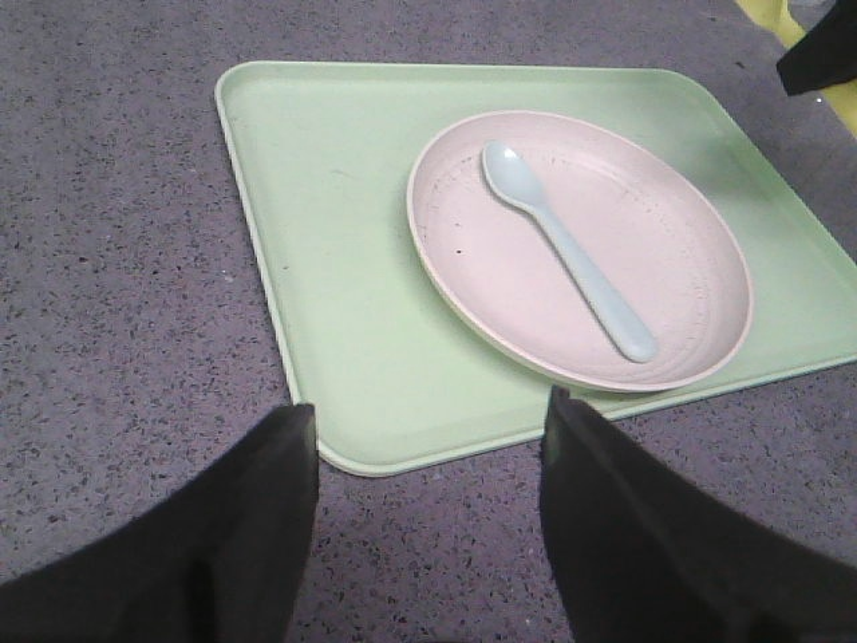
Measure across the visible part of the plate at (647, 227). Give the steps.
Physical size ≈ 19.3 cm
Edges: (414, 167), (743, 339)
Apparent size = √((743 − 414)² + (339 − 167)²) = 371 px
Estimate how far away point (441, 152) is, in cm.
38.1
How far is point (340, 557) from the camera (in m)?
0.254
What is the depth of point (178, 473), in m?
0.257
